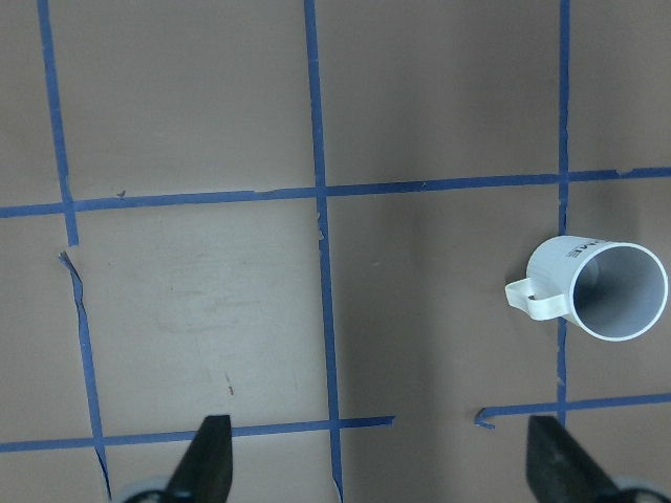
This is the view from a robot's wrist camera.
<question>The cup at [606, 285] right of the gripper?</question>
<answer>yes</answer>
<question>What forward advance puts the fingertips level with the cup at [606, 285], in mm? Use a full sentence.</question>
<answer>The axial distance from the jaws to the cup at [606, 285] is 308 mm.</answer>
